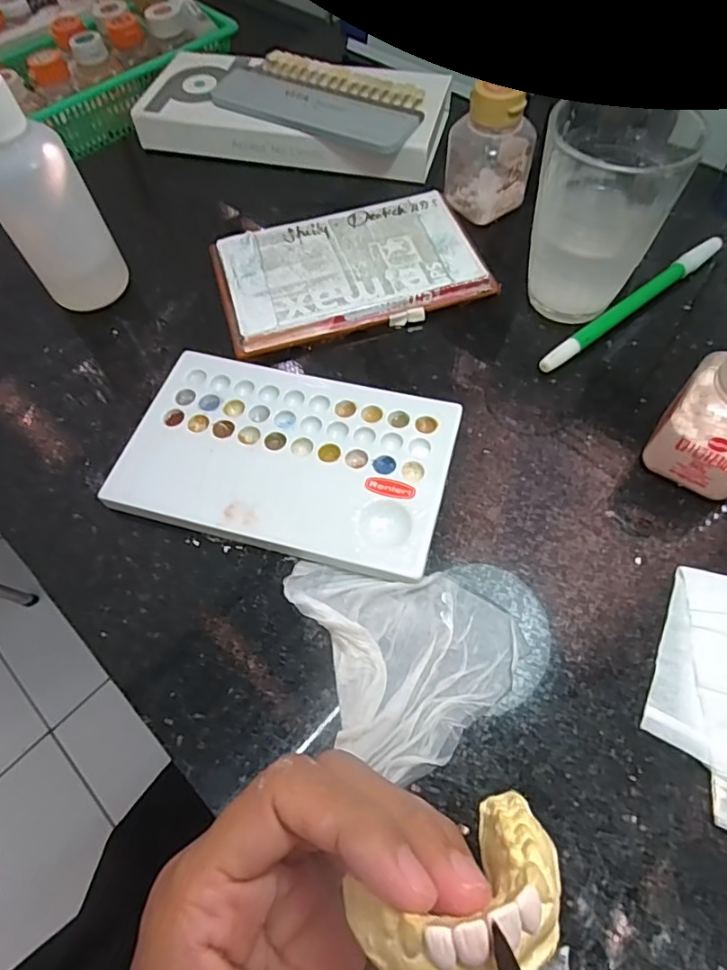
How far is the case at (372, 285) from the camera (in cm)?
32.2
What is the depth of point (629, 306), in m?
0.30
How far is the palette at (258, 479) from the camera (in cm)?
26.4
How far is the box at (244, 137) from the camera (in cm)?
39.2
